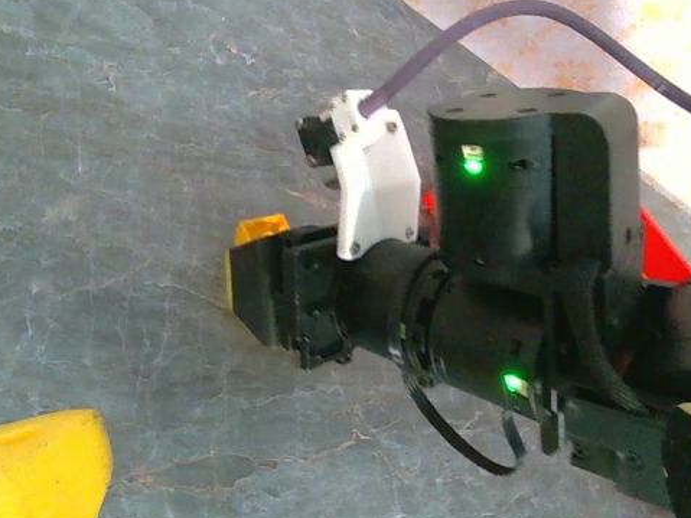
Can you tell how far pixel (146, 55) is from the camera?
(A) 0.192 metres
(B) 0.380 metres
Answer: B
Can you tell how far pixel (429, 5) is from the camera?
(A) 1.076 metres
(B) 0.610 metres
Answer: B
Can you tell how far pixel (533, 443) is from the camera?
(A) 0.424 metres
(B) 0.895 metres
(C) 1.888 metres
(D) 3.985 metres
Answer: A
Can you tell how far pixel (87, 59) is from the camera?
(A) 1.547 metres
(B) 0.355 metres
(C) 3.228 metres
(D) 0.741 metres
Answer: B
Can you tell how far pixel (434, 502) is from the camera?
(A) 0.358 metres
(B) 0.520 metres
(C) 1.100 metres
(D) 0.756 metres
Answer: A
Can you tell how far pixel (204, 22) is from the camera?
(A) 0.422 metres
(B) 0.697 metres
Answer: A
